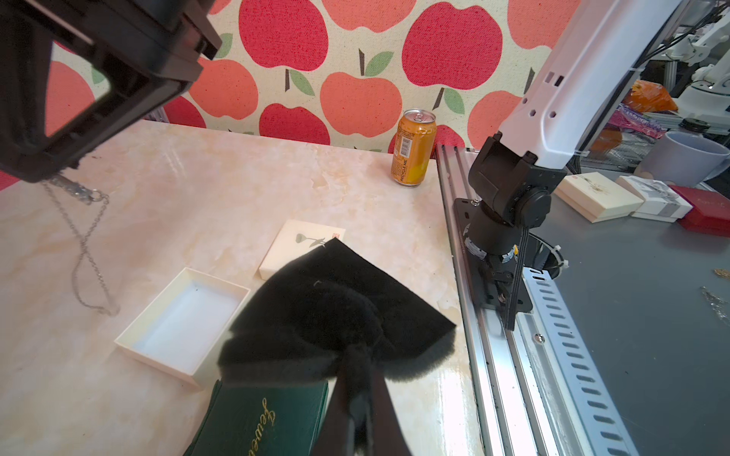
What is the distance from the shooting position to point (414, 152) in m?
0.432

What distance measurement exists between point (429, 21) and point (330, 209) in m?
0.377

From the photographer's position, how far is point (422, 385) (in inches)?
9.78

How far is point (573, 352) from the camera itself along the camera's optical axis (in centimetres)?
27.9

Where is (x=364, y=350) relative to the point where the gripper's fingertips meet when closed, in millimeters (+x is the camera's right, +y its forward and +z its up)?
(1, -11, 11)

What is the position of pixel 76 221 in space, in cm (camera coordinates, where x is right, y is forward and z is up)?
(-40.9, 36.7, 0.0)

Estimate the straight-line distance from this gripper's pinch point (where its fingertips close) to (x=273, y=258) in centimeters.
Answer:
24.6

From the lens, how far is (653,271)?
0.376 metres

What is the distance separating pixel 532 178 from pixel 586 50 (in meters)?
0.101

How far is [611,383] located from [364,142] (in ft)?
1.851

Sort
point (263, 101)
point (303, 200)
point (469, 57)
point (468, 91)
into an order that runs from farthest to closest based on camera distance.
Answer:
point (263, 101) > point (468, 91) > point (469, 57) > point (303, 200)

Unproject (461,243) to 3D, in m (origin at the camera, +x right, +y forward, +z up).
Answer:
(0.152, 0.382, -0.029)

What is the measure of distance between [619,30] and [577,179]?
1.271 ft

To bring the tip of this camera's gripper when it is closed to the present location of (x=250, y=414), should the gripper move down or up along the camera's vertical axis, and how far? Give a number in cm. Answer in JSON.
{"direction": "down", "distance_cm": 8.6}

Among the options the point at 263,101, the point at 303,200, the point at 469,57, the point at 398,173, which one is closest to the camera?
the point at 303,200

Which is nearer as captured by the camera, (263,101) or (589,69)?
(589,69)

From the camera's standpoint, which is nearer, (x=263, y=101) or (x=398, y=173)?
(x=398, y=173)

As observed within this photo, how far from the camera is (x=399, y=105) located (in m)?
0.572

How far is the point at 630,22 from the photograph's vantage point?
0.591 ft

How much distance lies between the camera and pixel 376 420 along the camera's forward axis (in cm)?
6.5

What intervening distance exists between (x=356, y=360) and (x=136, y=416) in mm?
257

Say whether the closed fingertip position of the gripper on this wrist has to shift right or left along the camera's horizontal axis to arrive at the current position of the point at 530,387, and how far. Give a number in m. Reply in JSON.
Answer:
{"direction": "right", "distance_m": 0.170}

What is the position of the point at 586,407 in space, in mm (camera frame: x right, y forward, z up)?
(215, 242, -165)

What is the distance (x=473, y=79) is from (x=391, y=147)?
0.216 meters

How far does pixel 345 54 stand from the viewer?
0.527 meters

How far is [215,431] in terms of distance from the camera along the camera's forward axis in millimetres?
185
